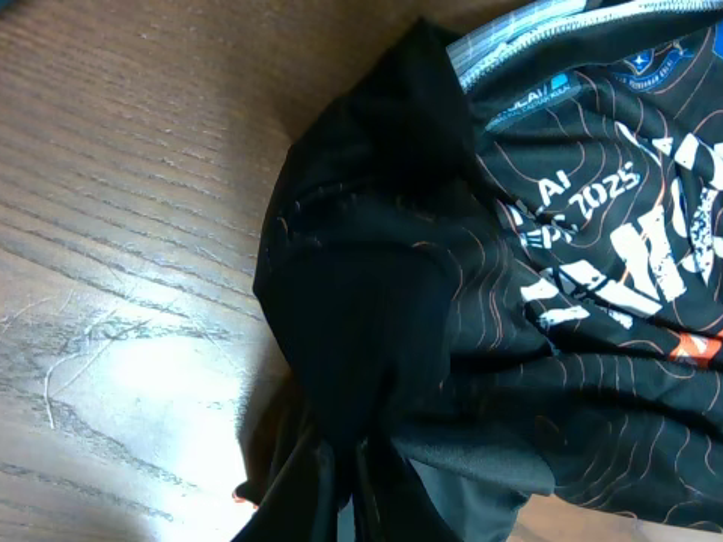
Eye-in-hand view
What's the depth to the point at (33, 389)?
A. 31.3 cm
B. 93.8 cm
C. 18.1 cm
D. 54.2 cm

C

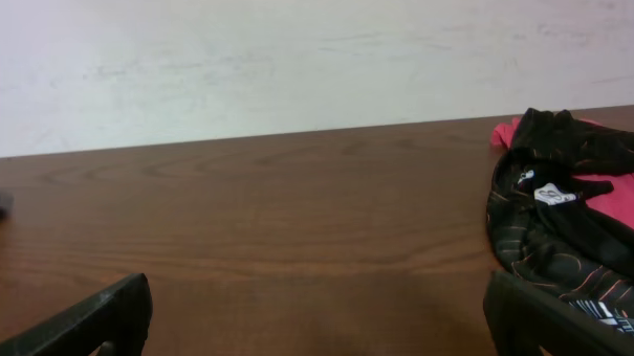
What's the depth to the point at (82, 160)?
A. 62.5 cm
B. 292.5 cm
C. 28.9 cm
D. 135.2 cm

A

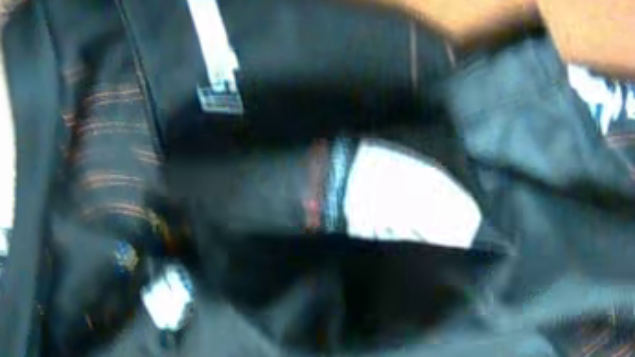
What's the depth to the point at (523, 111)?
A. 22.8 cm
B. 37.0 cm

A

